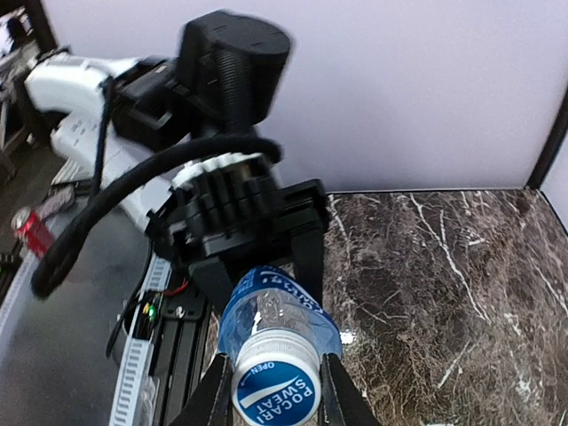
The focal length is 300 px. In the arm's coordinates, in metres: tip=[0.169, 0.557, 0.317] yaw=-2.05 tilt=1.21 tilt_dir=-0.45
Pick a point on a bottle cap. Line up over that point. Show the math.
Bottle cap: pixel (277, 385)
Going straight down, the gripper lands at: (276, 368)
Gap right in the image ≈ 0.001 m
Gap up in the image ≈ -0.008 m
Image right, in the arm's axes = (cos(yaw), sin(yaw)) = (cos(-2.05), sin(-2.05)) = (-0.461, -0.887)
Image up, in the arm's axes = (-sin(yaw), cos(yaw)) = (0.887, -0.461)
Move = gap right × image right + gap up × image up = 0.001 × (-0.461, -0.887) + (-0.008) × (0.887, -0.461) = (-0.008, 0.003) m
Goal = tip + move = (0.169, 0.557) + (-0.008, 0.003) = (0.161, 0.560) m
Length of the move = √((-0.008)² + 0.003²) = 0.009 m
Lined up before moving (within 0.02 m)? 0.009 < 0.02, so yes
